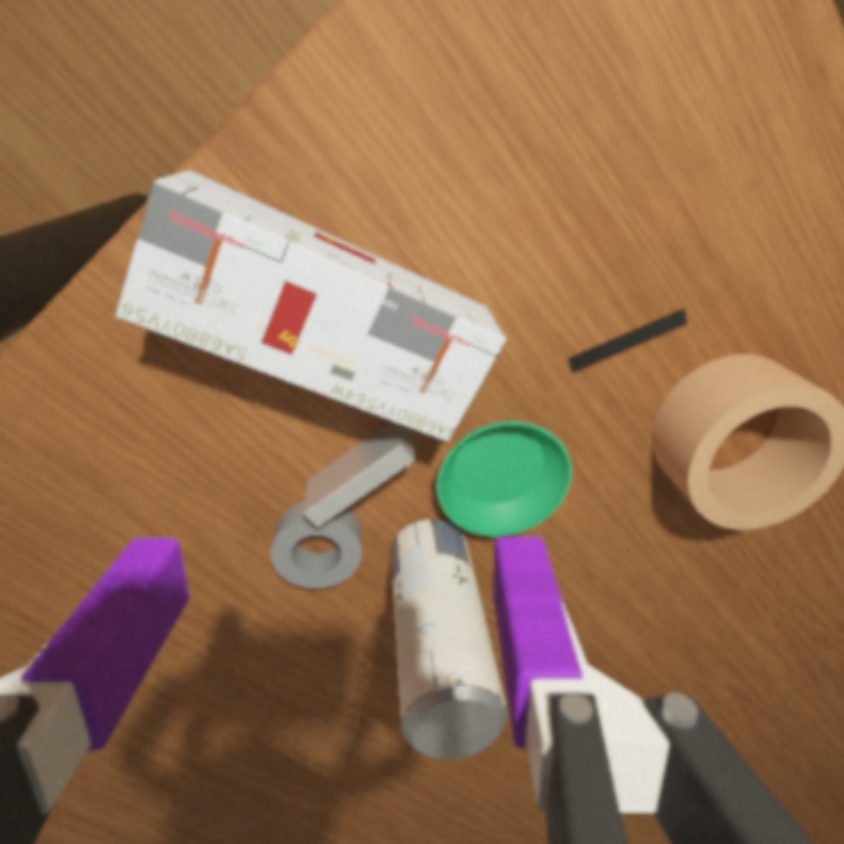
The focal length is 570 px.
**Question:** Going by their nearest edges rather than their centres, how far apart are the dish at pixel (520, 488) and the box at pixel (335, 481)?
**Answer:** ~2 centimeters.

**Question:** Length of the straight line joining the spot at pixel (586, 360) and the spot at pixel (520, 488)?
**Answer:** ~10 centimeters.

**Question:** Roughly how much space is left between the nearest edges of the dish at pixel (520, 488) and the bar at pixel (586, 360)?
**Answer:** ~4 centimeters.

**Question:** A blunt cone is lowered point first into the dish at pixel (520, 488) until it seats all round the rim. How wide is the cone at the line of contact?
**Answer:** ~8 centimeters.

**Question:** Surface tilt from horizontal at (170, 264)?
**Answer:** ~0 deg.

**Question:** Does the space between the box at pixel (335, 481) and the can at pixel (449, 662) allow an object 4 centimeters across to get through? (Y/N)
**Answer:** Y.

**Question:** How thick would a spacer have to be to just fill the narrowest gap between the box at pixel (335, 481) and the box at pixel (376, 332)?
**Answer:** ~2 centimeters.

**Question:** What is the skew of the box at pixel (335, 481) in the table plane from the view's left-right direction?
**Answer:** ~37 deg.

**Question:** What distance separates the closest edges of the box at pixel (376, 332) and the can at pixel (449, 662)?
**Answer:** ~9 centimeters.

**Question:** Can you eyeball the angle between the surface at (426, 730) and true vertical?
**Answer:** ~89 deg.

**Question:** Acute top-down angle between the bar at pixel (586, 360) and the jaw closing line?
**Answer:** ~23 deg.

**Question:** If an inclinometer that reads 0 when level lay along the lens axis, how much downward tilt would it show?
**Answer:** ~61 deg.

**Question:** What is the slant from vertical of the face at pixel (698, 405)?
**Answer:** ~0 deg.

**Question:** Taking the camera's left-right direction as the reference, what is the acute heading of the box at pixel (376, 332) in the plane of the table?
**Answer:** ~26 deg.

